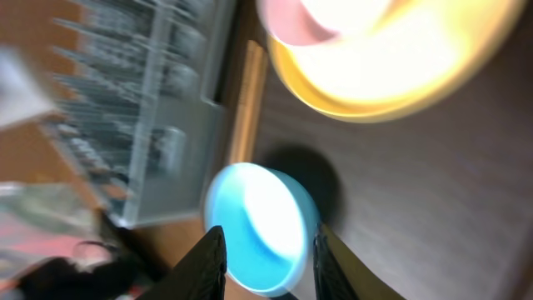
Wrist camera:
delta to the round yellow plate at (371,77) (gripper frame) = 8.9 centimetres to the right, then 3.1 centimetres up, then 15.9 centimetres forward.
